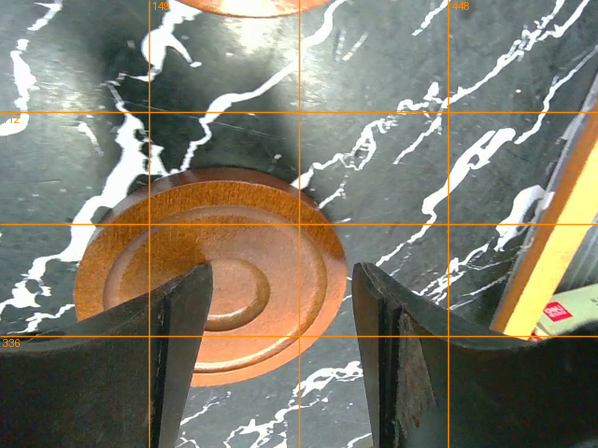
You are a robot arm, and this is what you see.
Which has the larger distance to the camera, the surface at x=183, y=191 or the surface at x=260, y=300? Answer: surface at x=260, y=300
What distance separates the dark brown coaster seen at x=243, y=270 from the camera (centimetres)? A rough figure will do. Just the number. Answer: 15
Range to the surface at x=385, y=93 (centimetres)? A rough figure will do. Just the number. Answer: 14
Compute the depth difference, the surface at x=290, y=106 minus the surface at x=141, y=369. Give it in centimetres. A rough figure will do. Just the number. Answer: 5
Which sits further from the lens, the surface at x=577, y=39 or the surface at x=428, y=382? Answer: surface at x=577, y=39
